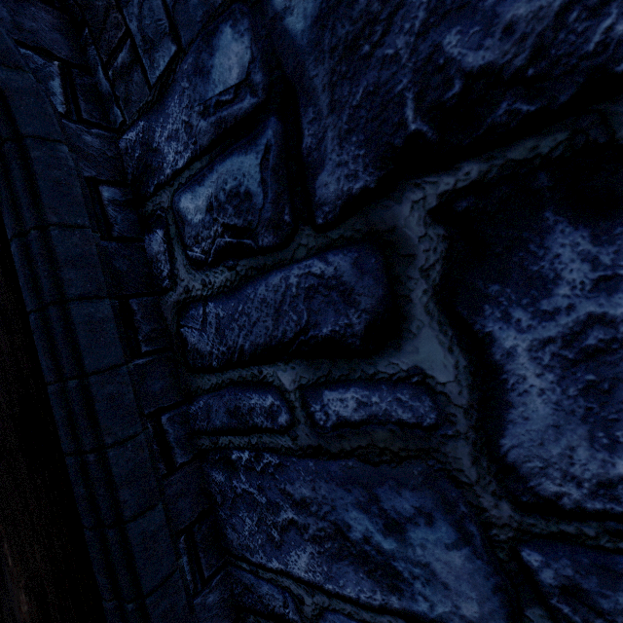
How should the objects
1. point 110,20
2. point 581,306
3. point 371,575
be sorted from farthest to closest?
1. point 110,20
2. point 371,575
3. point 581,306

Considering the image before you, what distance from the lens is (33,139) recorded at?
0.75 m

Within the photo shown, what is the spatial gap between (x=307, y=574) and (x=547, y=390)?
780 millimetres

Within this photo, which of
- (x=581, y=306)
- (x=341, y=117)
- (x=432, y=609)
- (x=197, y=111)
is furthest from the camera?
(x=197, y=111)

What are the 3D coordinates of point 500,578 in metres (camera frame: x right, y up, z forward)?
(0.33, -0.47, 0.55)

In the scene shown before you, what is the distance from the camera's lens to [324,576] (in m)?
0.80

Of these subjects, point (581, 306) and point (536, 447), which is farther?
point (536, 447)

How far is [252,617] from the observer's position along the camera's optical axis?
39.8 inches

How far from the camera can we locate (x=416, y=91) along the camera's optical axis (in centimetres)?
51

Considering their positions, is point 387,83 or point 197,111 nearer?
point 387,83

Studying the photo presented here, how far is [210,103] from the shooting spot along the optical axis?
78cm

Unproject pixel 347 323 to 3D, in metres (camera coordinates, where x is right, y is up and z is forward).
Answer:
(0.07, -0.03, 0.65)

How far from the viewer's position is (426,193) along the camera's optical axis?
0.53 meters

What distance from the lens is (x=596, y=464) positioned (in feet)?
1.48

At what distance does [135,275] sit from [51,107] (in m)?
0.47

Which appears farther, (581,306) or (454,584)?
(454,584)

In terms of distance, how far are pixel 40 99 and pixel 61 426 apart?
811 millimetres

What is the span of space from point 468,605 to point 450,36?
987mm

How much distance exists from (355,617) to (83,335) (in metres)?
0.95

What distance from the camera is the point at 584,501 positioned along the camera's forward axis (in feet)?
1.52

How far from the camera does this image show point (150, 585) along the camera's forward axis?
752 mm

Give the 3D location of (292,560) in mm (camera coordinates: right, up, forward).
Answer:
(-52, -685, 858)

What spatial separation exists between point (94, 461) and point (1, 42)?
1.02 meters
